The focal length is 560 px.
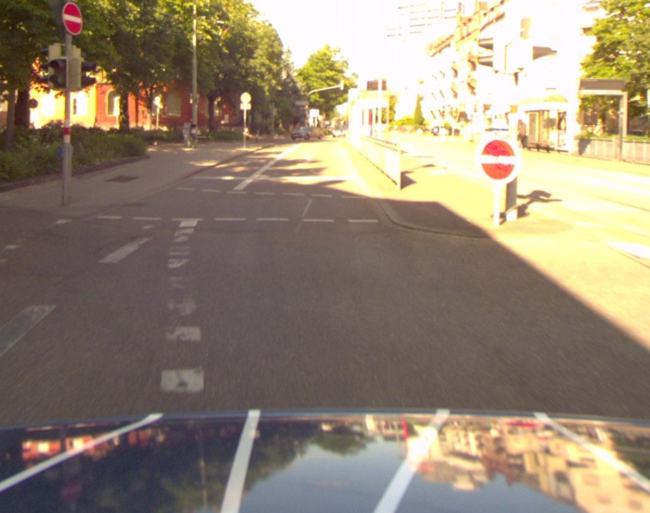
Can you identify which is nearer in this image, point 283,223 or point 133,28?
point 283,223

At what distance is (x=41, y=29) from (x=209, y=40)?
19991mm

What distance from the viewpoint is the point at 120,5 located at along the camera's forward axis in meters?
19.8

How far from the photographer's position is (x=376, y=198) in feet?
41.1

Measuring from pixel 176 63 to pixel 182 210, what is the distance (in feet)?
86.6

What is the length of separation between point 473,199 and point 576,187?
5.69 metres

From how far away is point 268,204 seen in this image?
1219cm

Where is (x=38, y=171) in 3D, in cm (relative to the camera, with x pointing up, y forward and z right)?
(198, 1261, -699)

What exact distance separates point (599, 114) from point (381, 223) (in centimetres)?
5484

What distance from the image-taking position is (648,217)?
11641mm

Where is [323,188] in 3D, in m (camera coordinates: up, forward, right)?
(1.83, 14.97, -0.15)

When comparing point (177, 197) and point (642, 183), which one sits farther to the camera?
point (642, 183)

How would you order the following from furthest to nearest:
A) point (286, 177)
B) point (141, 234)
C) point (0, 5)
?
point (286, 177) > point (0, 5) > point (141, 234)

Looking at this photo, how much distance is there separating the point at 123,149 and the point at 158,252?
12.8m

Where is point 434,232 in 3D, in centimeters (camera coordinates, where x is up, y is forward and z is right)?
(40, 887, 158)

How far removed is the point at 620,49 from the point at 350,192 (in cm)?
3364

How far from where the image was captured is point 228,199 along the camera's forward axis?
12.3 metres

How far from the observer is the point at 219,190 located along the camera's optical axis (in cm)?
1381

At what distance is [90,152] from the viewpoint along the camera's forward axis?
654 inches

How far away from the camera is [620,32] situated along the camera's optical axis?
3852cm

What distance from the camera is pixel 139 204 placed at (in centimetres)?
1140

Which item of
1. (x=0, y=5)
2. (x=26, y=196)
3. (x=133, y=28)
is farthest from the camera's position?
(x=133, y=28)
